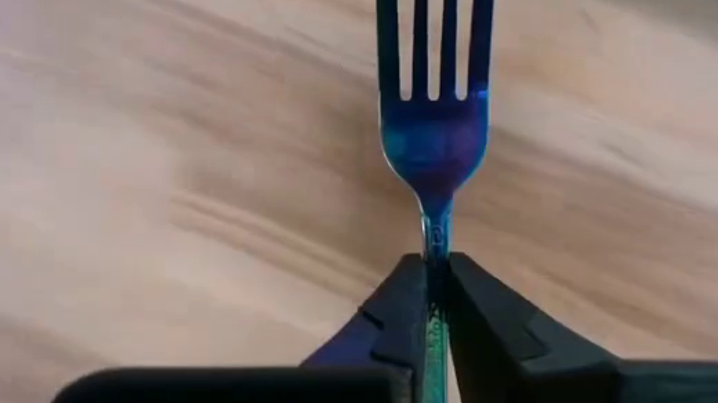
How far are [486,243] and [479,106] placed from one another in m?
0.042

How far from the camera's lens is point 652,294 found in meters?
0.121

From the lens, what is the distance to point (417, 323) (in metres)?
0.070

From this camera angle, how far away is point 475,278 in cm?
8.8

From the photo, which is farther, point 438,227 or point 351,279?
point 351,279

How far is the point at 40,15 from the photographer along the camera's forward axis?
0.135 meters

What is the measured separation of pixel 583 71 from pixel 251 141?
9.3 centimetres

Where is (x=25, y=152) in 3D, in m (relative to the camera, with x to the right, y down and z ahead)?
(-0.102, -0.015, 0.145)

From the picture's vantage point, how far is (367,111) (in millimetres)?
125

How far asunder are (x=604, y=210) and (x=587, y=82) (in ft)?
0.116

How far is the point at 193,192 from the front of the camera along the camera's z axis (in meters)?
0.139

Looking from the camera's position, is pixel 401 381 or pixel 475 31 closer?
pixel 401 381

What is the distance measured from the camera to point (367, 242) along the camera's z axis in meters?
0.133

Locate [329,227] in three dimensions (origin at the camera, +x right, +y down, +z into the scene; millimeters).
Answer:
(-8, 8, 134)

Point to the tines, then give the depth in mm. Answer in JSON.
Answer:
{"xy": [420, 32], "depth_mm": 99}

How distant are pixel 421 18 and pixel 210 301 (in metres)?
0.105

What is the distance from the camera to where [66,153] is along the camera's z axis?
0.143 meters

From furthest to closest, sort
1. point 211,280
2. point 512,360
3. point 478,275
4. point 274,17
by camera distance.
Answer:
1. point 211,280
2. point 274,17
3. point 478,275
4. point 512,360
